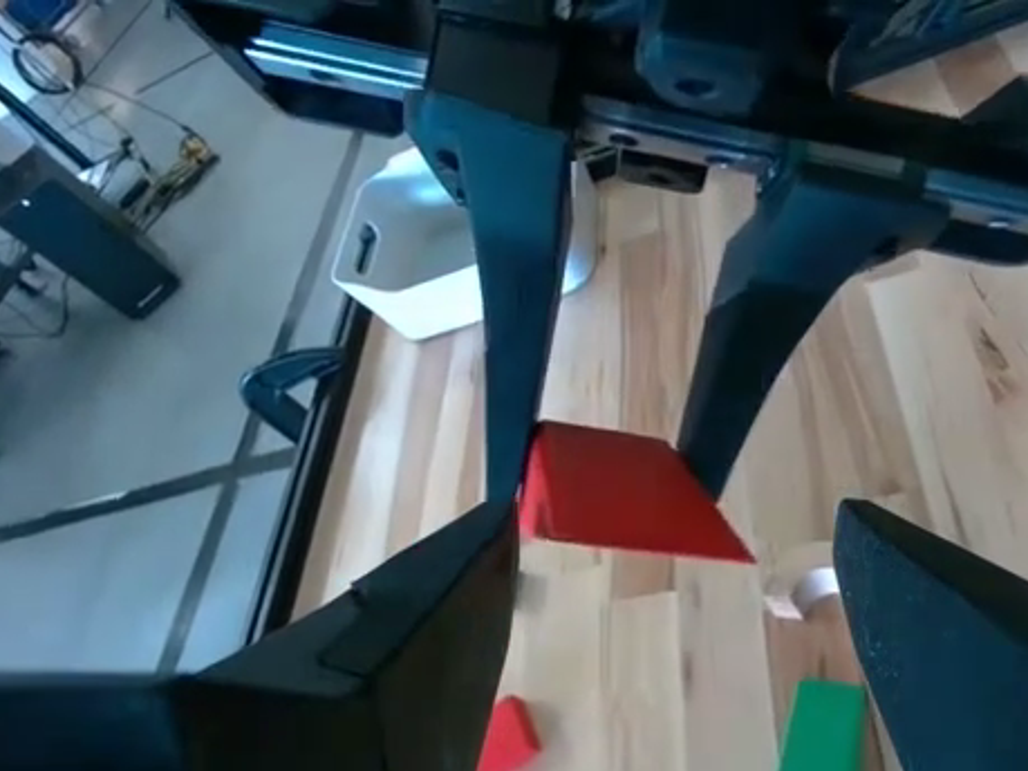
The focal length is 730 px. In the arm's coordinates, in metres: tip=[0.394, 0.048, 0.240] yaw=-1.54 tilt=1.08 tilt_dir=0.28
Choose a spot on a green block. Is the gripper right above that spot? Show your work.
Green block: at (820, 769)
Going straight down, the gripper lands: below the image
Error right in the image ≈ -0.032 m
Error up in the image ≈ 0.017 m
Image right, in the arm's axes = (cos(yaw), sin(yaw)) = (cos(-1.54), sin(-1.54)) = (0.031, -1.000)
Image up, in the arm's axes = (-sin(yaw), cos(yaw)) = (1.000, 0.031)
Move = error right * image right + error up * image up = -0.032 * (0.031, -1.000) + 0.017 * (1.000, 0.031) = (0.016, 0.033) m
Target = tip + move = (0.394, 0.048) + (0.016, 0.033) = (0.410, 0.081) m
Length of the move = sqrt(0.016^2 + 0.033^2) = 0.037 m
Lined up (within 0.02 m)? 0.037 >= 0.02, so no
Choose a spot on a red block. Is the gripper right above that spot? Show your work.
Red block: at (511, 740)
Going straight down, the gripper lands: below the image
Error right in the image ≈ -0.184 m
Error up in the image ≈ 0.046 m
Image right, in the arm's axes = (cos(yaw), sin(yaw)) = (cos(-1.54), sin(-1.54)) = (0.031, -1.000)
Image up, in the arm's axes = (-sin(yaw), cos(yaw)) = (1.000, 0.031)
Move = error right * image right + error up * image up = -0.184 * (0.031, -1.000) + 0.046 * (1.000, 0.031) = (0.040, 0.185) m
Target = tip + move = (0.394, 0.048) + (0.040, 0.185) = (0.434, 0.233) m
Length of the move = sqrt(0.040^2 + 0.185^2) = 0.189 m
Lined up (within 0.02 m)? 0.189 >= 0.02, so no
